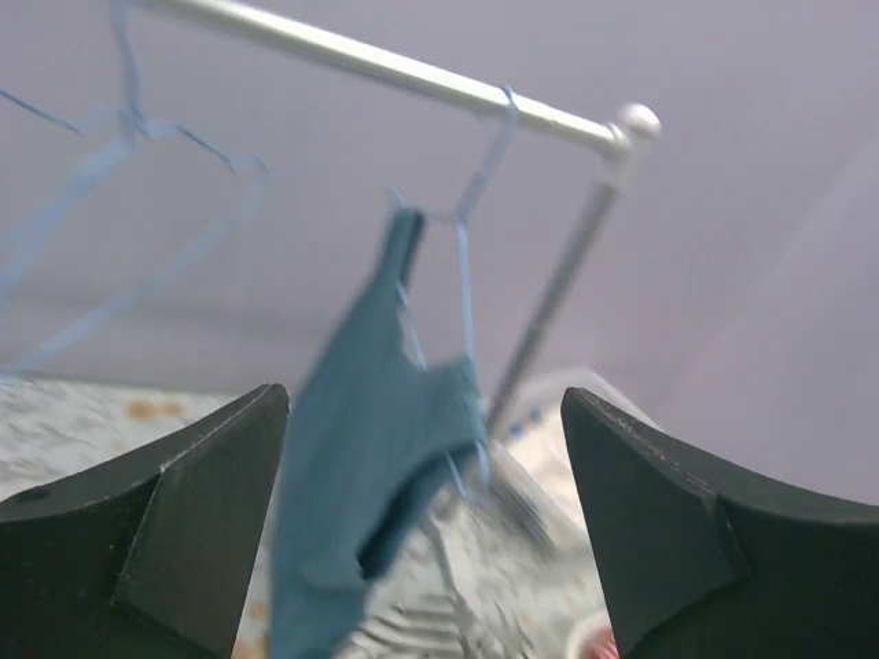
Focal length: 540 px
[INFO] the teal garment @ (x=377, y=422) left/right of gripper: left
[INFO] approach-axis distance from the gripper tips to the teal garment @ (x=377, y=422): 17.7cm
